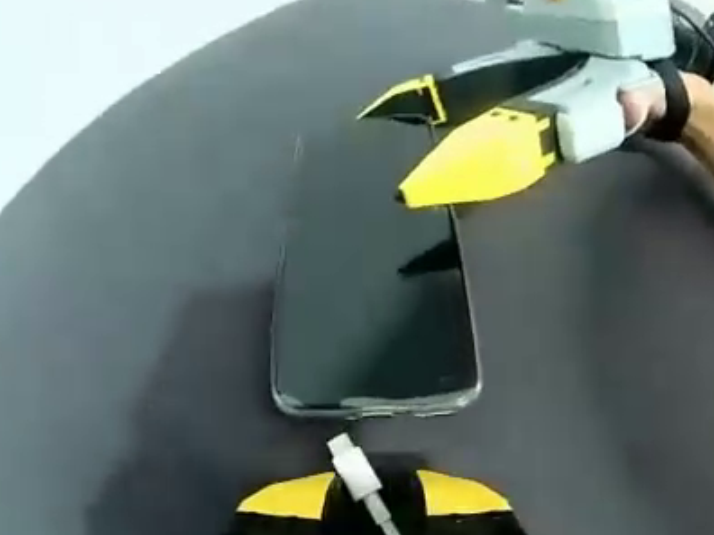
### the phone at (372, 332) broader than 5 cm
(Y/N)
Y.

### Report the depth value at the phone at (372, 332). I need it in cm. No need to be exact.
15 cm.

